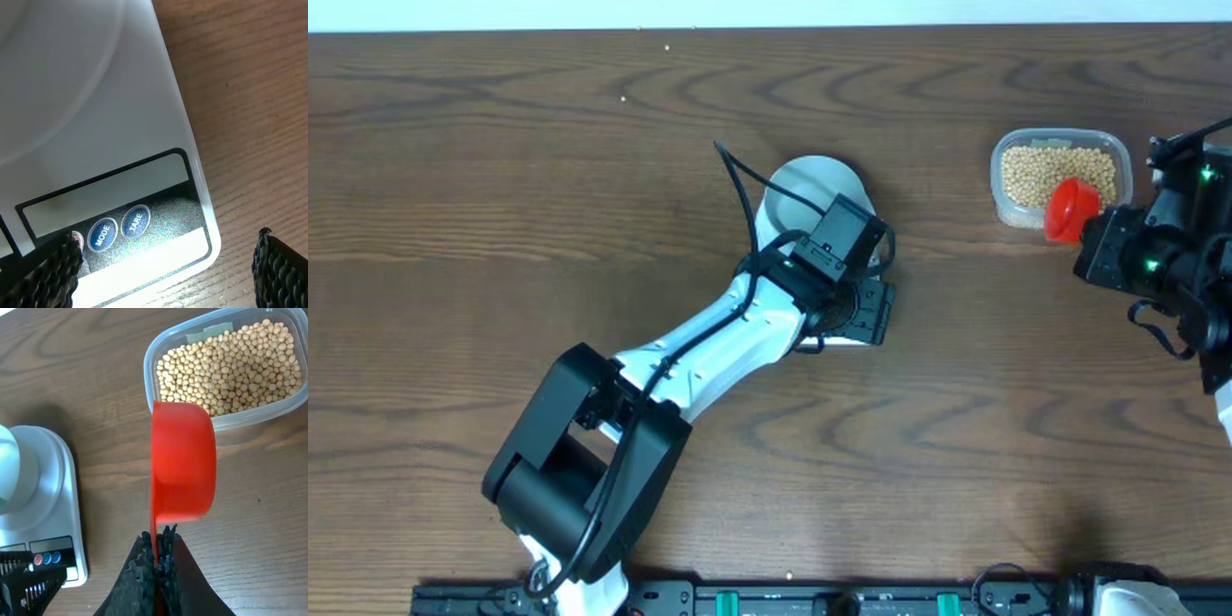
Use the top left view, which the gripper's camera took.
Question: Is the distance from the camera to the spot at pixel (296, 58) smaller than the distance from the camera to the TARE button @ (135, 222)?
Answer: no

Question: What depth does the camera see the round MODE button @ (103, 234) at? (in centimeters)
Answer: 11.4 cm or so.

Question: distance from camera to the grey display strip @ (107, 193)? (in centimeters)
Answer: 11.0 cm from the camera.

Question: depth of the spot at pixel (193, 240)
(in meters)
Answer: About 0.124 m.

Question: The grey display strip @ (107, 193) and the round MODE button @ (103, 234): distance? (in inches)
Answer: That's roughly 0.7 in.

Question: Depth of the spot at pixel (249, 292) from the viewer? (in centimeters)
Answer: Roughly 15.1 cm.

